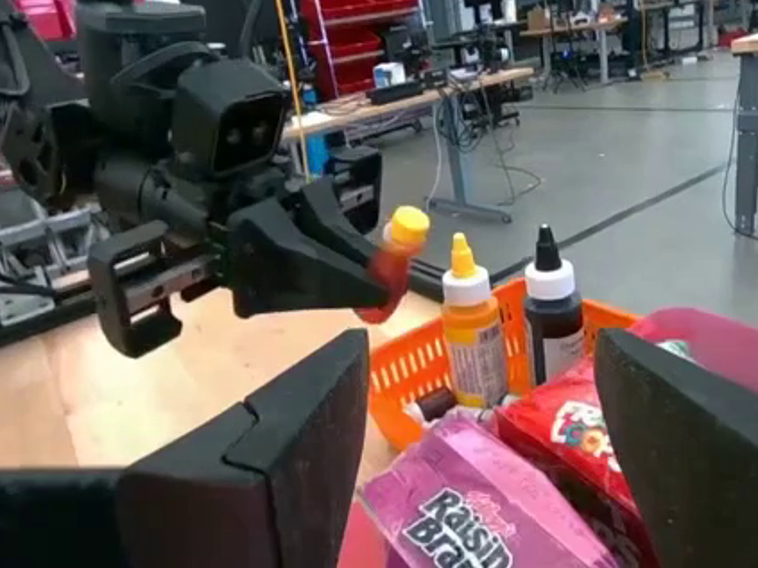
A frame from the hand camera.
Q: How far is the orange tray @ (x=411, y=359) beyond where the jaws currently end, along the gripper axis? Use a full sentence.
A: Ignoring sideways offset, the orange tray @ (x=411, y=359) is ahead of the fingertips along the gripper's pointing direction by 8.8 in.
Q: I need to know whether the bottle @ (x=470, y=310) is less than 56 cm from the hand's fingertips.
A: Yes
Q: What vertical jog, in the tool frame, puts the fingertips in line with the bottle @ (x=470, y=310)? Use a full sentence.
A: For the arm to point straight at the bottle @ (x=470, y=310), its up/down shift in the gripper's own frame is 3.7 in down.
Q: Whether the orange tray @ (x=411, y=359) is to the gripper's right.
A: No
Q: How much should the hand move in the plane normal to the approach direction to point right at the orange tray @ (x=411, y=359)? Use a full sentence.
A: In the end effector's frame, pointing the fingers straight at the orange tray @ (x=411, y=359) calls for a shift of 0.7 in to the left and 5.4 in down.
